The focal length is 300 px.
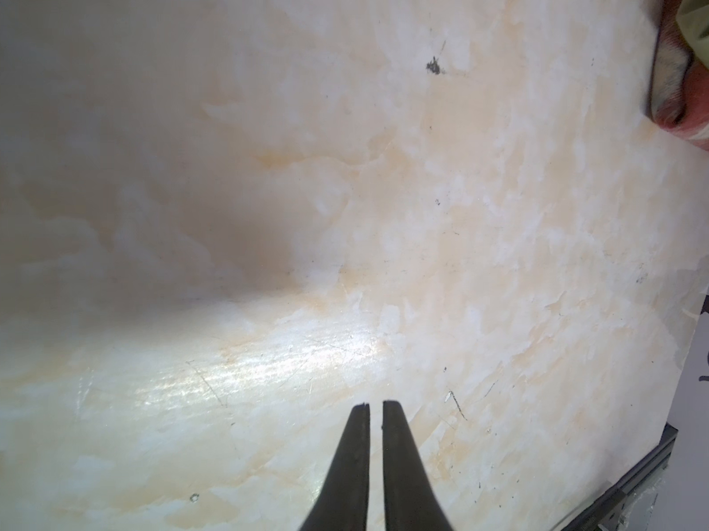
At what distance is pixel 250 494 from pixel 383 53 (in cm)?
19.5

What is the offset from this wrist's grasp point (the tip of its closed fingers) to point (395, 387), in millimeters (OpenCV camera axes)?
(18, 17, 74)

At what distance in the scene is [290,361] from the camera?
13.7 cm

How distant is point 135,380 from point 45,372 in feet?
0.077

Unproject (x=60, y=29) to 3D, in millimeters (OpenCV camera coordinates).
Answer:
(-80, -60, 83)

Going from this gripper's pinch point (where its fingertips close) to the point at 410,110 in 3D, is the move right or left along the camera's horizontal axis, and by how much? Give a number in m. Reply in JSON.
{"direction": "right", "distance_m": 0.020}

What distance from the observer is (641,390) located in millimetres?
376

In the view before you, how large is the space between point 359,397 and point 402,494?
0.331ft

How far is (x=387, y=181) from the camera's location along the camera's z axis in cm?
13.8

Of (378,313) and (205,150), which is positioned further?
(378,313)

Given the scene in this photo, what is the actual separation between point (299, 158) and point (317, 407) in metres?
0.110

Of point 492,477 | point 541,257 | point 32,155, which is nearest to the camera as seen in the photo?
point 32,155

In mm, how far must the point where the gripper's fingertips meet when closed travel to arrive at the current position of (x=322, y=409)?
62

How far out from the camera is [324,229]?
130 millimetres

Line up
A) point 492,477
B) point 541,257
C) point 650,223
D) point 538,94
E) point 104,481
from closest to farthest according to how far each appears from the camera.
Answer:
point 104,481
point 538,94
point 541,257
point 492,477
point 650,223

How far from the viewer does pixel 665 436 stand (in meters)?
0.501

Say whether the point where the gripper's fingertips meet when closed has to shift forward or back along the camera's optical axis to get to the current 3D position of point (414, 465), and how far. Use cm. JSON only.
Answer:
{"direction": "back", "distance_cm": 2.8}

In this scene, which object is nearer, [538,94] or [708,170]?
[538,94]

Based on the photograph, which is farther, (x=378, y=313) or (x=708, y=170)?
(x=708, y=170)

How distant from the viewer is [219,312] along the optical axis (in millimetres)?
119

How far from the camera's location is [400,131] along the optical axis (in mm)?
135

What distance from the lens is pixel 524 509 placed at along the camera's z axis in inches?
11.36

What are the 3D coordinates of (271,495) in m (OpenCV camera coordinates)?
(-0.040, 0.104, 0.149)

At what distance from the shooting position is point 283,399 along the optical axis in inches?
5.52

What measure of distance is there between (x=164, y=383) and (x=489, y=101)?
0.636 ft

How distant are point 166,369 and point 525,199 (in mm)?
209

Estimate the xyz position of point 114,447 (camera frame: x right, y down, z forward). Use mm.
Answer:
(-86, 61, 114)
